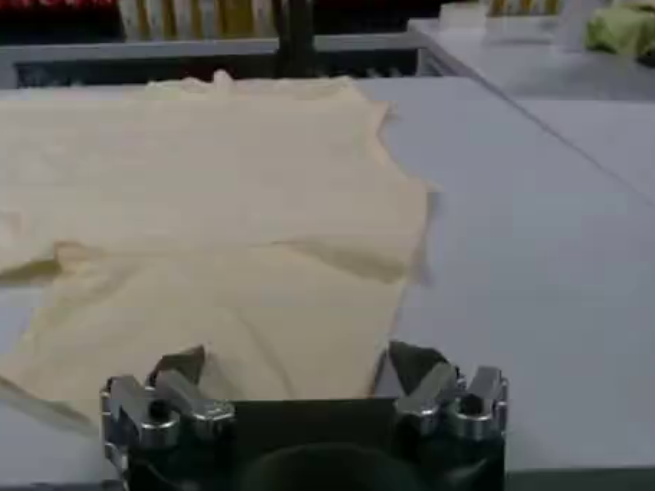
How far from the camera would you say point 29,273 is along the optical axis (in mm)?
281

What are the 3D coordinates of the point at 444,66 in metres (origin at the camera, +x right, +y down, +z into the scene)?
(0.225, -0.347, 0.955)

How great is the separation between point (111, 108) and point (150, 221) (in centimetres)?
30.4

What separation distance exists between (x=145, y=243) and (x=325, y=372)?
16.2cm

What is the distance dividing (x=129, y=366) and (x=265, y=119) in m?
0.371

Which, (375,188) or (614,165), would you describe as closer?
(375,188)

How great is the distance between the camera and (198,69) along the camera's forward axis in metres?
1.522

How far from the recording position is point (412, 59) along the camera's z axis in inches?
61.80

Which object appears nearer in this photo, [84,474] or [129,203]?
[84,474]

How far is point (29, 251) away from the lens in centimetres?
29.9

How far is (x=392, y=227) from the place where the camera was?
13.22 inches

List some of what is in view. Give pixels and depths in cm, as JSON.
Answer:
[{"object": "sleeve", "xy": [240, 316], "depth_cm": 25.1}]

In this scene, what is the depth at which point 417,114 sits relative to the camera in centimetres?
55.5

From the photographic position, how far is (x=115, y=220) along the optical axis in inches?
13.25

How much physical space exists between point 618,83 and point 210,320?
26.95 inches

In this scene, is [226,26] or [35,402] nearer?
[35,402]

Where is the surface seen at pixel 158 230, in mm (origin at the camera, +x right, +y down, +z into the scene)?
(-119, -11, 326)

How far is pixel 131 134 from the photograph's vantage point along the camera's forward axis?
0.487 m
